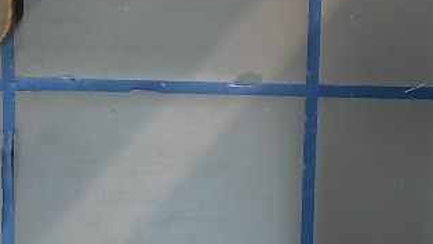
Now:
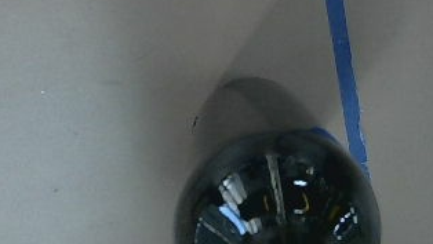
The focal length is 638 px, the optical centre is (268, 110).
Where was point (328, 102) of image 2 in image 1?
out of view
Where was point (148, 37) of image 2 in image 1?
out of view
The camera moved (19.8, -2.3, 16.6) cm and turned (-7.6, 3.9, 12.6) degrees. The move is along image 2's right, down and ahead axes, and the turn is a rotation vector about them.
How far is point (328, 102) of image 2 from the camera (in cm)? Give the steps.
In image 1: out of view, so can't triangulate
Estimated depth ≈ 36.7 cm
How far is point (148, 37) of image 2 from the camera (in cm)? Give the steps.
In image 1: out of view, so can't triangulate
Estimated depth ≈ 35.1 cm
